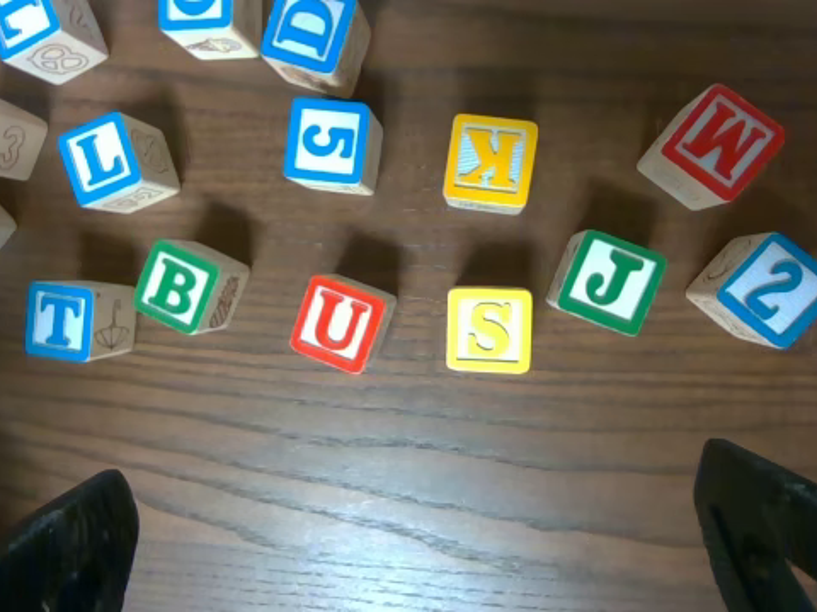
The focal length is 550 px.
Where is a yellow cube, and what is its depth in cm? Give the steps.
Location: (489, 340)
Endpoints: (448, 330), (531, 330)
Size in the image = 531 − 448 = 83 px
True size ≈ 3.0 cm
Depth = focal length × true size ÷ size in the image = 550 × 3.0 ÷ 83 = 19.9 cm
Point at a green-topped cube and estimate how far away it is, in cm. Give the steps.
Location: (610, 272)
Endpoints: (561, 263), (653, 298)
Size in the image = √((653 − 561)² + (298 − 263)²) = 98 px
True size ≈ 3.3 cm
Depth = focal length × true size ÷ size in the image = 550 × 3.3 ÷ 98 = 18.5 cm
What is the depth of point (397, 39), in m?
0.228
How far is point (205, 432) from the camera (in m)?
0.250
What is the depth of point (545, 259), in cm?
22.4
